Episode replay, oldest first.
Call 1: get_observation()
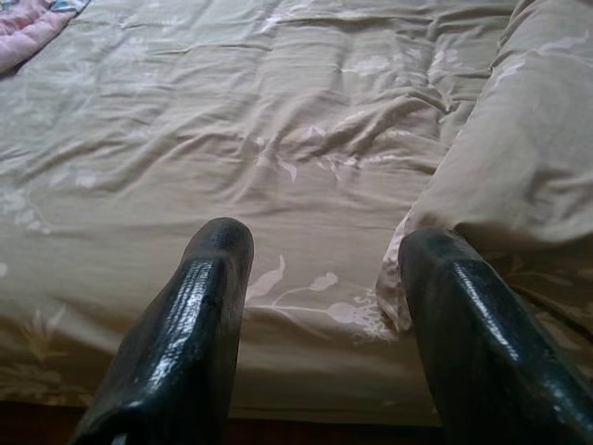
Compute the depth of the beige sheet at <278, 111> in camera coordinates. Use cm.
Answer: roughly 56.3 centimeters
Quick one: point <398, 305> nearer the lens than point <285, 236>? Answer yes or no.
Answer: yes
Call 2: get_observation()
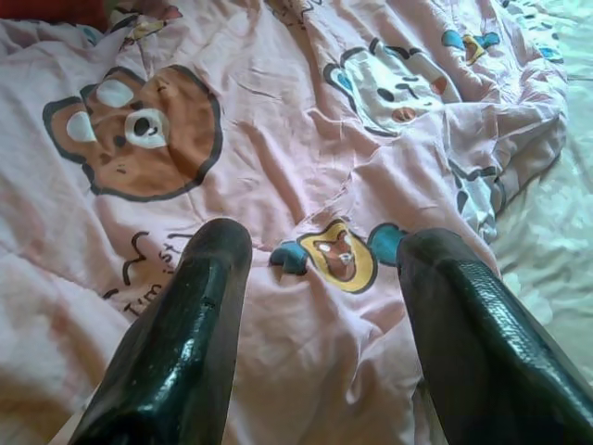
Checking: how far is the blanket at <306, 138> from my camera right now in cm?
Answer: roughly 43.3 centimeters
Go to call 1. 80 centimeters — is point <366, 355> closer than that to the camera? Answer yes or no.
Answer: yes
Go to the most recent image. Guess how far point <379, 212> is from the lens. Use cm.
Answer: roughly 34.1 centimeters
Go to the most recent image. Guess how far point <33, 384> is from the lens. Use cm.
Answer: roughly 24.4 centimeters
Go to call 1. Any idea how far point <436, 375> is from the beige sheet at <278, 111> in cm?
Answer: roughly 52.6 centimeters
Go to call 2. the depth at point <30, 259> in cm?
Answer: roughly 29.7 centimeters
